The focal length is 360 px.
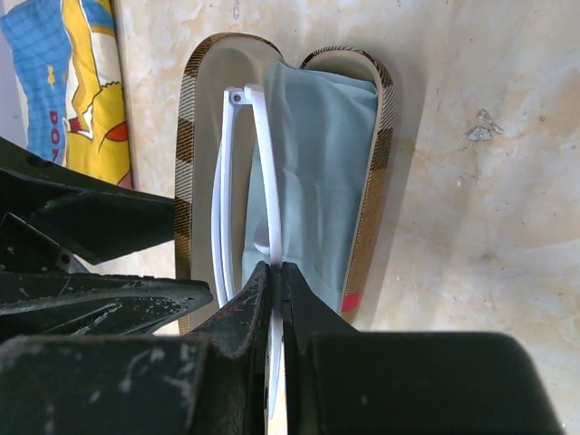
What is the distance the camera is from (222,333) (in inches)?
3.04

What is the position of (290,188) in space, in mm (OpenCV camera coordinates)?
(0, -13, 149)

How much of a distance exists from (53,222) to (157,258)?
17.8cm

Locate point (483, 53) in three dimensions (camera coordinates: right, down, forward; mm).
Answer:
(72, -62, 130)

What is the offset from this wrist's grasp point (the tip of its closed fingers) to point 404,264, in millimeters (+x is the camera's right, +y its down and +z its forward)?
(59, 1, 21)

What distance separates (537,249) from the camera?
132mm

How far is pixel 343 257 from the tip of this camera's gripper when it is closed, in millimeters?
30

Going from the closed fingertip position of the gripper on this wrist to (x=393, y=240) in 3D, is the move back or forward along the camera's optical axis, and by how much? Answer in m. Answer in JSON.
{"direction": "forward", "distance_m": 0.022}

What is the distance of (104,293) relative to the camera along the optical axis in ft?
0.434

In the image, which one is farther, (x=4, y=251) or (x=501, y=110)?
(x=4, y=251)

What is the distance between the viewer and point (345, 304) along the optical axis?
16.4cm

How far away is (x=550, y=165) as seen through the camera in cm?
12.4

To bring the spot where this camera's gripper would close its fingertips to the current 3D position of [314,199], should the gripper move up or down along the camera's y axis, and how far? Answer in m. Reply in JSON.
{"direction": "up", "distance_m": 0.029}

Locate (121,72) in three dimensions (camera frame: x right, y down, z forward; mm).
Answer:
(-148, -130, 311)

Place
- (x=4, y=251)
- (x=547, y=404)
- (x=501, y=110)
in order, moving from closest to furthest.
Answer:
1. (x=547, y=404)
2. (x=501, y=110)
3. (x=4, y=251)

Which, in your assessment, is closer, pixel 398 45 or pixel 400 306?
pixel 398 45

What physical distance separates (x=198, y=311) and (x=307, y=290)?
79 millimetres

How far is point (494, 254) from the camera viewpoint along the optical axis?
14.2 cm

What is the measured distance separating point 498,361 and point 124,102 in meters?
0.354

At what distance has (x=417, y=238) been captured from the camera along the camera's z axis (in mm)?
163

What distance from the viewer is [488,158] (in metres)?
0.136

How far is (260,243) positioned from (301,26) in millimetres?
117

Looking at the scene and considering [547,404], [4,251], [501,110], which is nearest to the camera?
[547,404]

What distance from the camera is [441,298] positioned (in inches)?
6.33

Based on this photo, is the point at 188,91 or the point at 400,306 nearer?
the point at 188,91

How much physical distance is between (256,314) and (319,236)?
0.238 ft

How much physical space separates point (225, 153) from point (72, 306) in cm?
8.3
